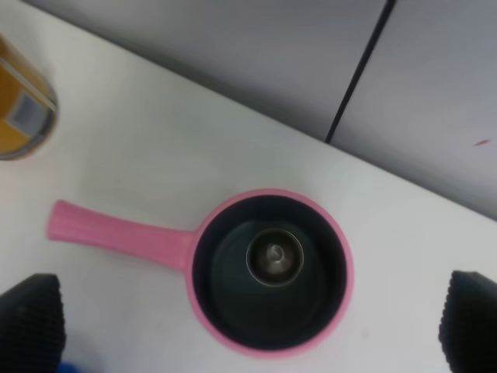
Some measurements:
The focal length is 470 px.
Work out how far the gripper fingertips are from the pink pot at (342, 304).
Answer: 122 millimetres.
